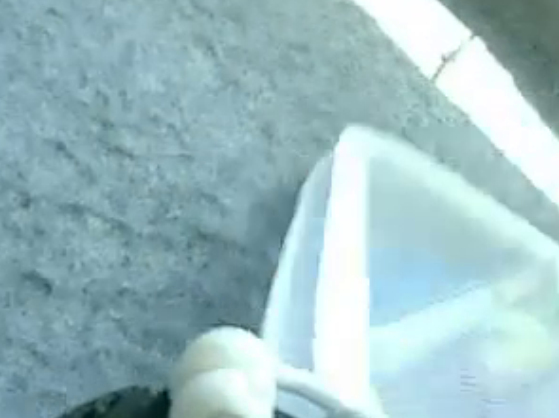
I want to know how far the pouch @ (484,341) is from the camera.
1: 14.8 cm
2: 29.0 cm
2: 29.0 cm
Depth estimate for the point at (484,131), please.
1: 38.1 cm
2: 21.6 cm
1: 38.1 cm
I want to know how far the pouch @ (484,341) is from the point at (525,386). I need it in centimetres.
2.0 cm
